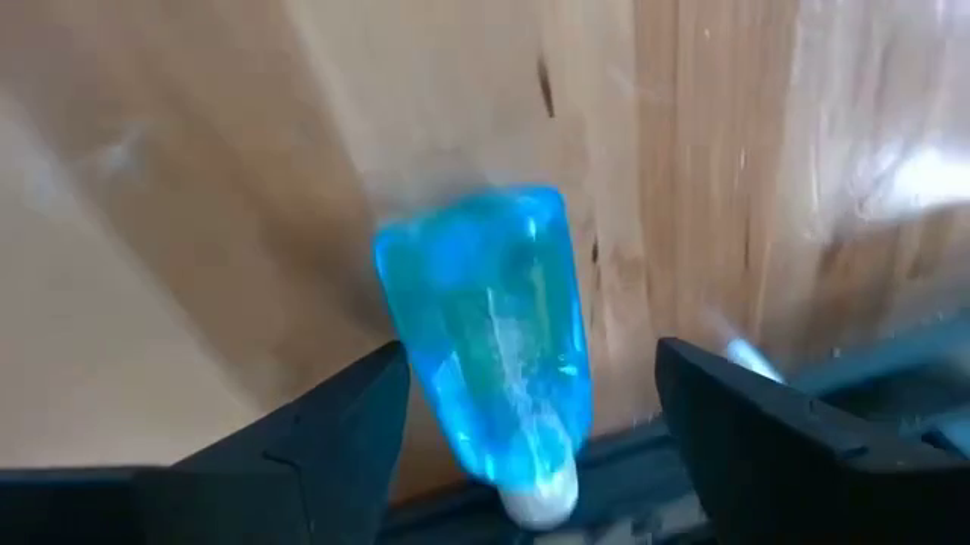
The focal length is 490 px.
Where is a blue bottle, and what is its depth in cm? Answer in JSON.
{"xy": [473, 259], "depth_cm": 8.7}
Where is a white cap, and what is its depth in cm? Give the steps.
Position in the image: (540, 507)
Edge pixels: (510, 516), (577, 484)
Apparent size = sqrt((577 - 510)^2 + (516 - 484)^2) = 74 px
Physical size ≈ 2.0 cm
Distance = focal length * physical size / apparent size = 490 * 2.0 / 74 = 13.2 cm
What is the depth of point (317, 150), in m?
0.078
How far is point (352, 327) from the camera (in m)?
0.099
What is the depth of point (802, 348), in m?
0.136
